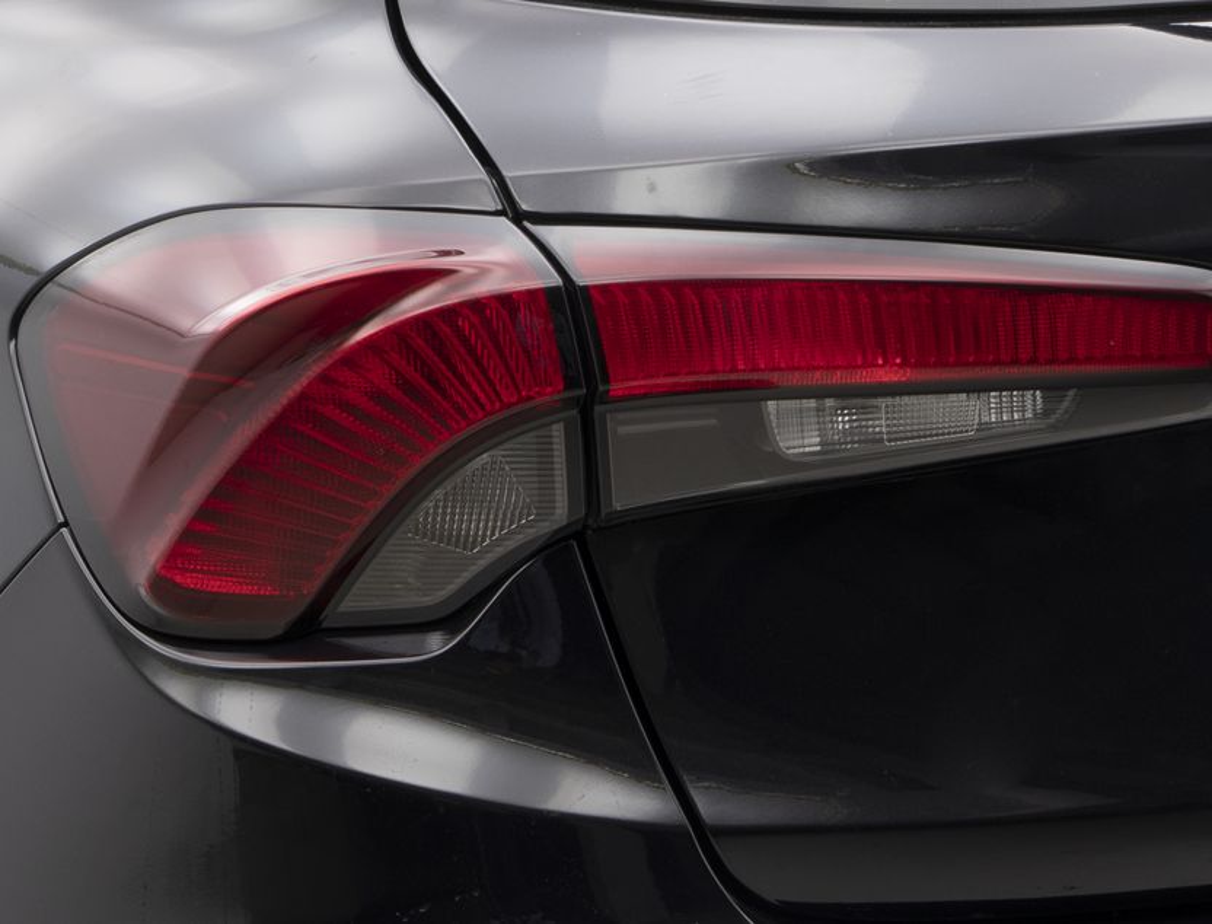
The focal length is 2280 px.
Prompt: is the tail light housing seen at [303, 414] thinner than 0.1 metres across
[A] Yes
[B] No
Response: B

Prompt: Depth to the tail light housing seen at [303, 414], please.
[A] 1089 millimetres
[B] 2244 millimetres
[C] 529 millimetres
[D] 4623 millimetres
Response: A

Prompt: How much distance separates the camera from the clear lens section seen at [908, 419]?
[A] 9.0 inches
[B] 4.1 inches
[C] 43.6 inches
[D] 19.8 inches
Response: C

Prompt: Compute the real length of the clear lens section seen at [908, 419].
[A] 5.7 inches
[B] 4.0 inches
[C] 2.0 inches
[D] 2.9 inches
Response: A

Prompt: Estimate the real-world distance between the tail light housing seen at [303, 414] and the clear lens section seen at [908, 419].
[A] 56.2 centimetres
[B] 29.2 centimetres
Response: B

